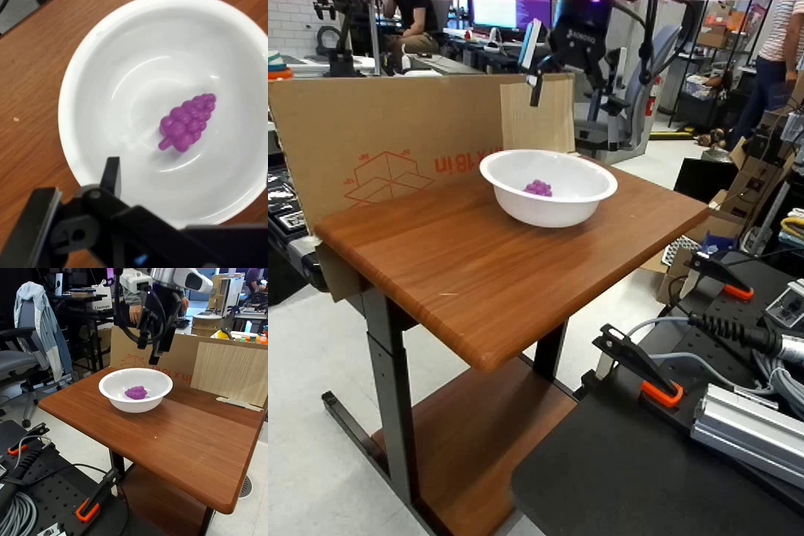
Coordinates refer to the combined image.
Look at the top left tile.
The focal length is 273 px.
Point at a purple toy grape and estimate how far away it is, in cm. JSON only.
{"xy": [186, 121], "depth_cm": 27.2}
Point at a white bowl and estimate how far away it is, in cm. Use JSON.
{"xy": [95, 74], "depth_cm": 25.0}
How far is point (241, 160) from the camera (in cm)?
27.5
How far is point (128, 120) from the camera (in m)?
0.29
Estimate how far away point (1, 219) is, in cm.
28.9
